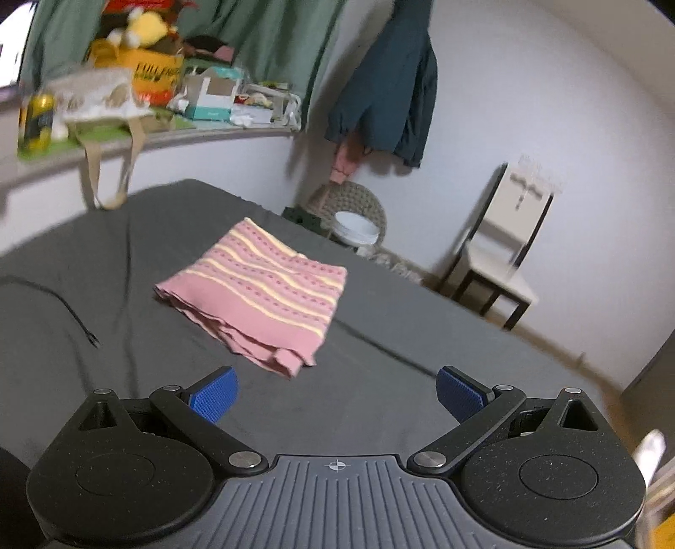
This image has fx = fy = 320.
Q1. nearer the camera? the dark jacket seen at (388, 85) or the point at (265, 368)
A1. The point at (265, 368).

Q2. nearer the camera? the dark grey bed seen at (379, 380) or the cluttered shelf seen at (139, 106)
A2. The dark grey bed.

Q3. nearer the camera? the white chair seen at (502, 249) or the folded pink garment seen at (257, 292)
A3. The folded pink garment.

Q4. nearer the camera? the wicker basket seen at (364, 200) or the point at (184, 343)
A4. The point at (184, 343).

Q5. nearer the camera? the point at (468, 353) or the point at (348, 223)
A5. The point at (468, 353).

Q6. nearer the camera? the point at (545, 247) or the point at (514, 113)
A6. The point at (514, 113).

